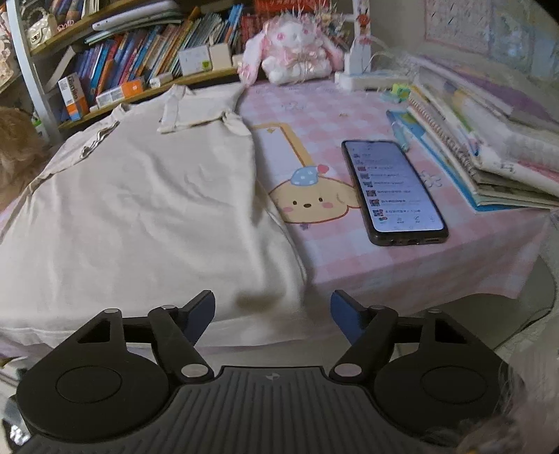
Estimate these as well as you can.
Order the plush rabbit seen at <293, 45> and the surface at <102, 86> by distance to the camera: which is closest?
the plush rabbit seen at <293, 45>

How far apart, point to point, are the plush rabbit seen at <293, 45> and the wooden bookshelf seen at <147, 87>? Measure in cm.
41.4 centimetres

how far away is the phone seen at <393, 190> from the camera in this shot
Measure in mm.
227 millimetres

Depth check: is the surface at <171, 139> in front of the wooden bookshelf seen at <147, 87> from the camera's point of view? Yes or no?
yes

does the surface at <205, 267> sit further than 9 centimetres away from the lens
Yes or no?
yes

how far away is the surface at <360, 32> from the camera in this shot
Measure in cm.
50.3 centimetres

